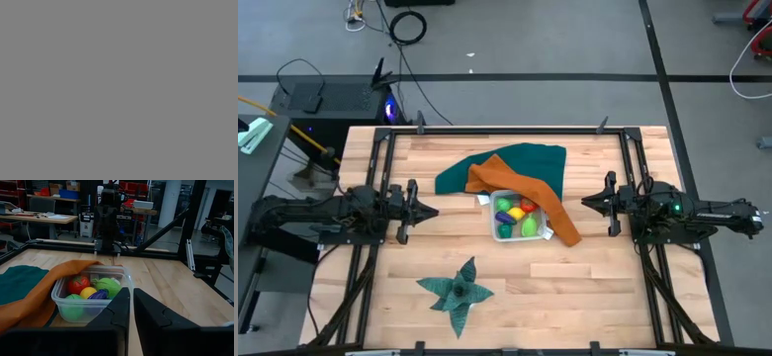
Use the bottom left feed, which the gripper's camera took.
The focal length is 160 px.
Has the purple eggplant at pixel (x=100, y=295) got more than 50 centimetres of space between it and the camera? No
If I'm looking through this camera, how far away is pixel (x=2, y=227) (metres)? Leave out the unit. 3.427
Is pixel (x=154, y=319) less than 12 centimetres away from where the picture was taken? Yes
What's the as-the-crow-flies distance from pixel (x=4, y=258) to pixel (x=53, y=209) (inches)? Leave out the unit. 100.2
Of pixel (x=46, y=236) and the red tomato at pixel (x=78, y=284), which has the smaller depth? red tomato at pixel (x=78, y=284)
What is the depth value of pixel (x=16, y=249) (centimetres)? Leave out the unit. 64.3
